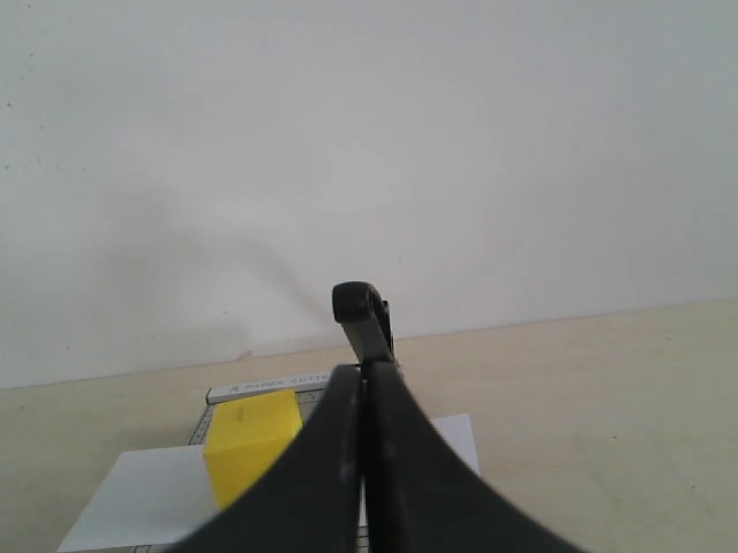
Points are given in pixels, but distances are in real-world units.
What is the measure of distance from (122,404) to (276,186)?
30.7 cm

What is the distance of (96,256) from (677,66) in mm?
664

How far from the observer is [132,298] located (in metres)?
0.692

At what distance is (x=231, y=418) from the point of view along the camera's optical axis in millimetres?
406

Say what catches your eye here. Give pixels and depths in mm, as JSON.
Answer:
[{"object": "blade handle", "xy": [360, 312], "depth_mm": 250}, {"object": "cube", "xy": [251, 442], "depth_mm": 374}]

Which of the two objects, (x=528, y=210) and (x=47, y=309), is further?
(x=47, y=309)

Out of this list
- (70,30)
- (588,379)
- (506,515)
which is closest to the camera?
(506,515)

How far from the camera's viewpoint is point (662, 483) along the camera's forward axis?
1.347 ft

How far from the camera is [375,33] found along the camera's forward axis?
0.574 meters

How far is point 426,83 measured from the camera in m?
0.588

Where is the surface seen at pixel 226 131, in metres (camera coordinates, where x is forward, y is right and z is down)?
(0.617, -0.152, -0.131)

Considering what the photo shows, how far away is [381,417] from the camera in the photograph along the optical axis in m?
0.092

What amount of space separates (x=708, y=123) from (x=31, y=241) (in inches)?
29.80

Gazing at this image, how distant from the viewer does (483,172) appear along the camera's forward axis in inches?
24.26

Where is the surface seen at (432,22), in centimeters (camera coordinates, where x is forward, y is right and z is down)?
(56.8, 6.6, -22.9)

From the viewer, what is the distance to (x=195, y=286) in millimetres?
682

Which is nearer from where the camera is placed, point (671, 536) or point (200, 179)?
point (671, 536)

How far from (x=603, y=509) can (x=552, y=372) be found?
18.2cm
